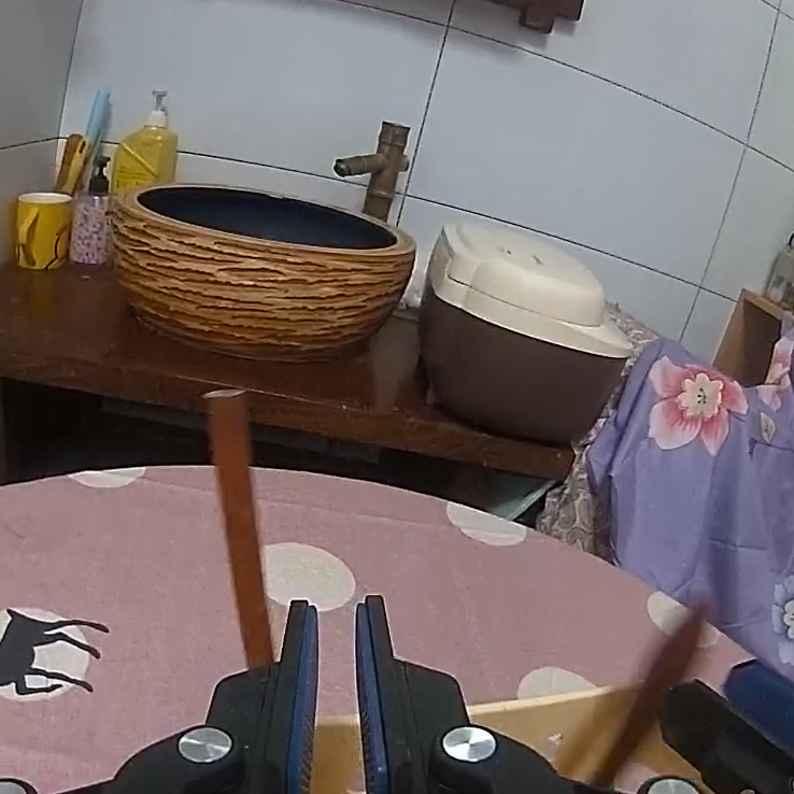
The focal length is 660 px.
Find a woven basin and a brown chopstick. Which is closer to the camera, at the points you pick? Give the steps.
Woven basin: pixel (247, 273), depth ≈ 65.5 cm
Brown chopstick: pixel (229, 420), depth ≈ 13.7 cm
Compare the depths: 13.7 < 65.5
Closer: brown chopstick
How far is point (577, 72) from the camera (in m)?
0.922
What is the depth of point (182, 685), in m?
0.338
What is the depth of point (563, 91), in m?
0.941
